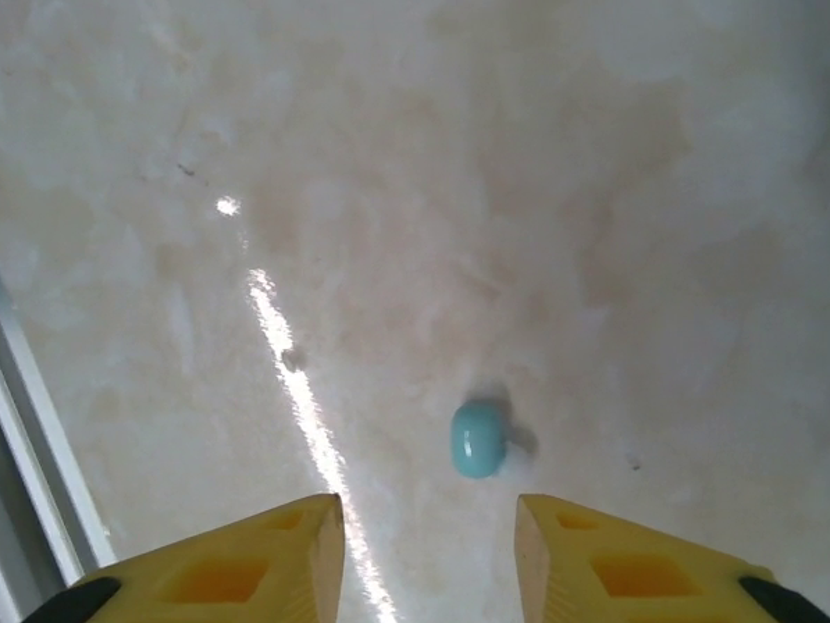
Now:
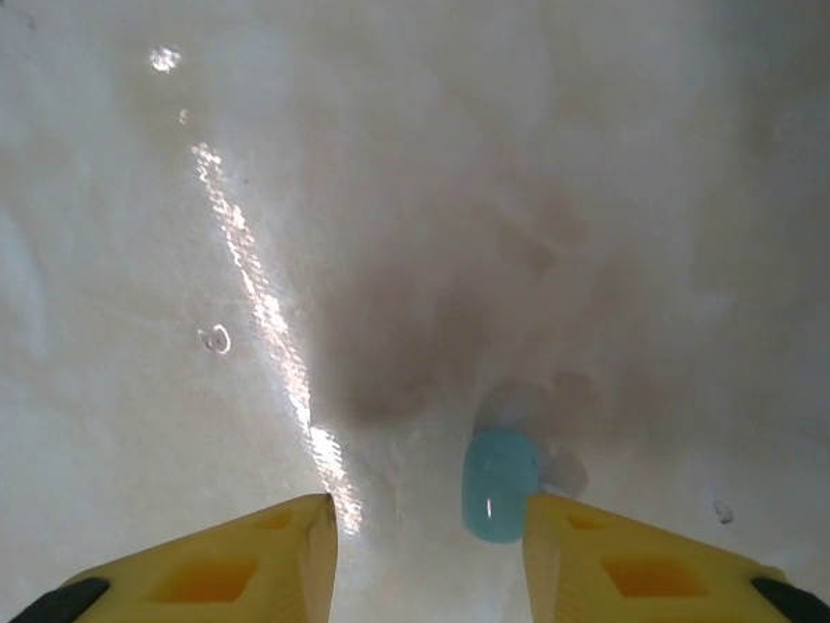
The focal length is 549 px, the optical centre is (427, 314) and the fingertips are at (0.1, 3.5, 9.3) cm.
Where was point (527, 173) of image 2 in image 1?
[479, 245]
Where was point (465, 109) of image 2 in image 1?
[440, 212]
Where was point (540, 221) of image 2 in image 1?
[489, 272]
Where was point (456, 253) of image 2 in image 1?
[441, 294]
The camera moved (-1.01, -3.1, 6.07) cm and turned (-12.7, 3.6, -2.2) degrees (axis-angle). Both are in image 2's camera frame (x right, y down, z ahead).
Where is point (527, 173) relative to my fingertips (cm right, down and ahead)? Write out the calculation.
Same point in image 1: (479, 245)
Lens distortion: small
With the camera's turn undone = (479, 245) rotated by (12.7, -3.6, 2.2) degrees = (451, 118)
Shift in x = 451 - 527 = -76 px
Pixels from centre = 451 - 427 = 24 px
Depth = (focal length × move right - pixels from centre × move ahead) / shift = (549 × (-1.01) - 24 × 6.07) / (-76) = (-554.49 - 145.68) / (-76) = -700.17 / (-76) = 9.2 cm
Right of the camera = (x - centre x) × depth / focal length = (527 - 427) × 9.2 / 549 = 1.7 cm
Down from the camera = (y - centre y) × depth / focal length = (173 - 314) × 9.2 / 549 = -2.4 cm
Offset = (right, down, depth) - fingertips = (1.7, -2.4, 9.2) - (0.1, 3.5, 9.3) = (1.6, -5.9, -0.1) cm
Between the fingers? no
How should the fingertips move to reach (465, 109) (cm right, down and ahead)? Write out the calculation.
Same point in image 1: (440, 212)
Lens distortion: small
With the camera's turn undone = (440, 212) rotated by (12.7, -3.6, 2.2) degrees = (412, 78)
Shift in x = 412 - 465 = -53 px
Pixels from centre = 412 - 427 = -15 px
Depth = (focal length × move right - pixels from centre × move ahead) / shift = (549 × (-1.01) - (-15) × 6.07) / (-53) = (-554.49 - (-91.05)) / (-53) = -463.44 / (-53) = 8.7 cm
Right of the camera = (x - centre x) × depth / focal length = (465 - 427) × 8.7 / 549 = 0.6 cm
Down from the camera = (y - centre y) × depth / focal length = (109 - 314) × 8.7 / 549 = -3.2 cm
Offset = (right, down, depth) - fingertips = (0.6, -3.2, 8.7) - (0.1, 3.5, 9.3) = (0.5, -6.7, -0.6) cm
Between the fingers? no
